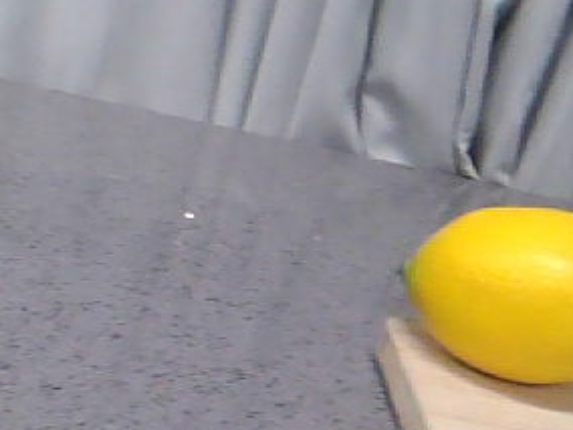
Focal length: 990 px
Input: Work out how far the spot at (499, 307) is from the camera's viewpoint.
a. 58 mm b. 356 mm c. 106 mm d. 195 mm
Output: b. 356 mm
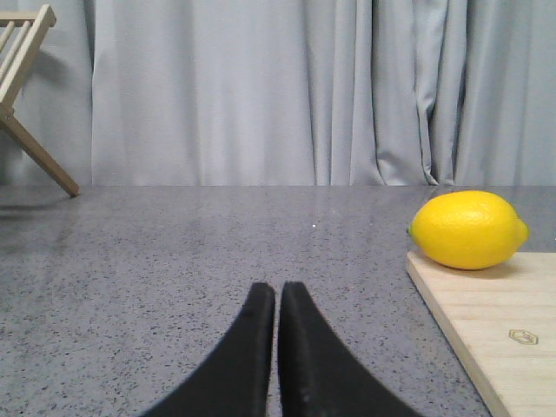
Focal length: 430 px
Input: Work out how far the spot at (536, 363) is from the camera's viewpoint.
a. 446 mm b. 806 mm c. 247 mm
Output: c. 247 mm
